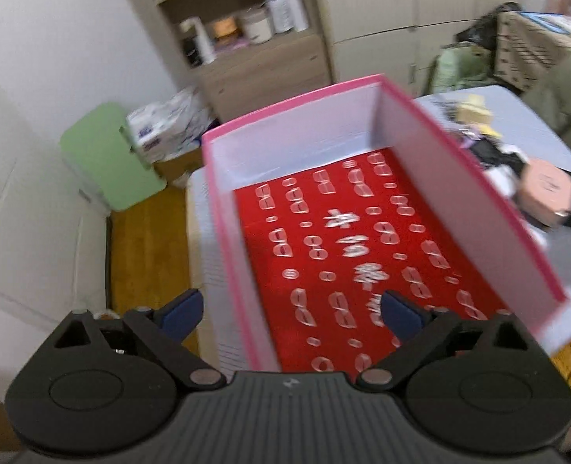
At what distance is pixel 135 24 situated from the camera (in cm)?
87.6

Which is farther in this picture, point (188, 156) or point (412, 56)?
point (188, 156)

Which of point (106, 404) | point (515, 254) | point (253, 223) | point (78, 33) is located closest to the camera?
point (106, 404)

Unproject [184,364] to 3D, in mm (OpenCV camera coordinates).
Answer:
(-25, 33, 65)

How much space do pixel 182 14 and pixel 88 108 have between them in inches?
25.59

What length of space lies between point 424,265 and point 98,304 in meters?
1.384

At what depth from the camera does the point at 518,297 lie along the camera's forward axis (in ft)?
0.602

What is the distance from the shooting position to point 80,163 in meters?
1.248

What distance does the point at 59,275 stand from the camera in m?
0.966

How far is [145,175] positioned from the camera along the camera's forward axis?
55.99 inches

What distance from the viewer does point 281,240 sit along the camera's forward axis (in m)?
0.298

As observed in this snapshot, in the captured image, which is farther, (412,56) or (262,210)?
(412,56)

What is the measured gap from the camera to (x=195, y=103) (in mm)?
1112

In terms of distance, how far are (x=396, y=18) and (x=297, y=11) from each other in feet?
1.267

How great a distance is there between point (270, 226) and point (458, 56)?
3.972 feet

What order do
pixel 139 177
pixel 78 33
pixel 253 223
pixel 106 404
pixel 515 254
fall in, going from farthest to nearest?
pixel 139 177 → pixel 78 33 → pixel 253 223 → pixel 515 254 → pixel 106 404

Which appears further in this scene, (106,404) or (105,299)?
(105,299)

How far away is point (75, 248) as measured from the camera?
1.134 m

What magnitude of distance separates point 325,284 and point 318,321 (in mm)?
37

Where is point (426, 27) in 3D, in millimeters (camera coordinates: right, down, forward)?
(587, -842, 888)

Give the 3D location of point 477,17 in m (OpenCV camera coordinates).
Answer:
(0.894, -0.988, 0.854)

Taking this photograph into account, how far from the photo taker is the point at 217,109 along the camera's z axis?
1.019 metres

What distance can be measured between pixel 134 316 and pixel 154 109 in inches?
49.06
